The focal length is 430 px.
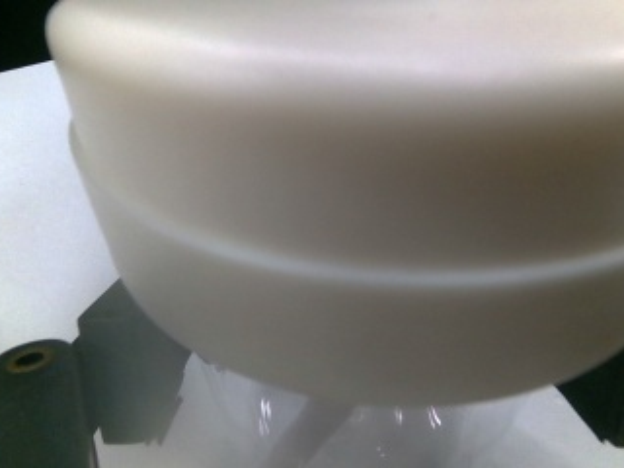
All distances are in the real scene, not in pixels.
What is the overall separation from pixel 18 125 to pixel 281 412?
271 mm

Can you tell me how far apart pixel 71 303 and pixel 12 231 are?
0.063 metres

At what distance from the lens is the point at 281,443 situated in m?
0.121

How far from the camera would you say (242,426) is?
0.407 ft

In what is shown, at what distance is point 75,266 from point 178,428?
0.298ft

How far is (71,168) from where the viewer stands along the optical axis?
240mm

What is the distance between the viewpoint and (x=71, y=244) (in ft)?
0.627

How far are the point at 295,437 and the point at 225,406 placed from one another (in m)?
0.024

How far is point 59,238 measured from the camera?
0.637 feet

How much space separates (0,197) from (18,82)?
17.1 centimetres

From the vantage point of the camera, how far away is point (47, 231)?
7.79 inches

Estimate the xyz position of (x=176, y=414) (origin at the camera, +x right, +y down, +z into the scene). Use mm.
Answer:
(-41, 55, 130)

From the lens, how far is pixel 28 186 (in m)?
0.226

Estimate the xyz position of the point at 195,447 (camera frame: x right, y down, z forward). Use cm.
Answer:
(-3.4, 6.2, 12.4)

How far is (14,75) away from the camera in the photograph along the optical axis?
0.348m

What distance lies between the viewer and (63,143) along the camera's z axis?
10.30 inches

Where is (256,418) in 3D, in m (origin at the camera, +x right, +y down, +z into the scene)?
(-0.016, 0.052, 0.121)
